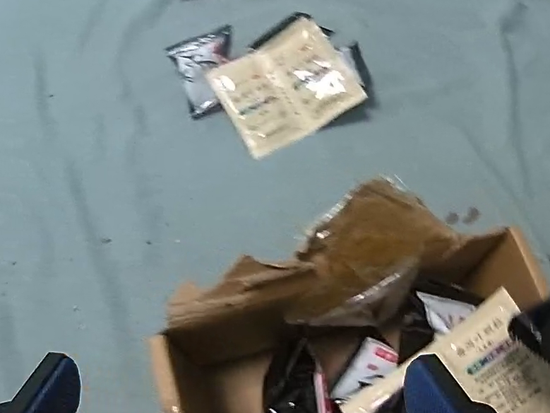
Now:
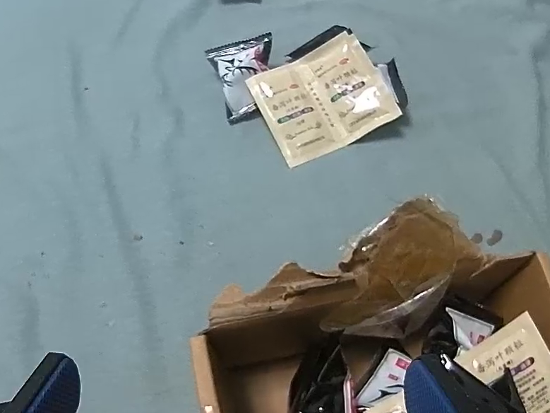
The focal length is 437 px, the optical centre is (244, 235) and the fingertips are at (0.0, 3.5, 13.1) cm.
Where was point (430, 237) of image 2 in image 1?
[391, 219]
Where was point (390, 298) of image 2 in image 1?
[356, 286]
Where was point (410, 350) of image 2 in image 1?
[388, 338]
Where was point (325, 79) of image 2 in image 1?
[286, 67]
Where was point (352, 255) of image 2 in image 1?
[309, 244]
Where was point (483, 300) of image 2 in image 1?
[461, 281]
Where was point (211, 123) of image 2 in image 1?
[174, 120]
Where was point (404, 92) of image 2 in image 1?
[369, 74]
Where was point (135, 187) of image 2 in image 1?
[102, 189]
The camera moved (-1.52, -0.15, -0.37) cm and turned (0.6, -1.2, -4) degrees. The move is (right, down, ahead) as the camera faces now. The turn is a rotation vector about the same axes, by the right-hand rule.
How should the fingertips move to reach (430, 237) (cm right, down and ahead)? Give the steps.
Same point in image 1: (391, 219)
Lens distortion: too large to triangulate
Depth by eye ≈ 17.2 cm
Right of the camera ≈ 7.8 cm
Down from the camera ≈ 0.1 cm
From the fingertips = (right, down, depth) - fingertips = (7.8, 0.1, 17.2) - (0.0, 3.5, 13.1) = (7.8, -3.4, 4.1) cm
Between the fingers? no
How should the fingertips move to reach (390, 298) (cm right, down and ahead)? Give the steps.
Same point in image 1: (356, 286)
Lens distortion: too large to triangulate
Depth by eye ≈ 17.9 cm
Right of the camera ≈ 6.3 cm
Down from the camera ≈ 2.7 cm
From the fingertips = (right, down, depth) - fingertips = (6.3, 2.7, 17.9) - (0.0, 3.5, 13.1) = (6.3, -0.8, 4.8) cm
Between the fingers? no
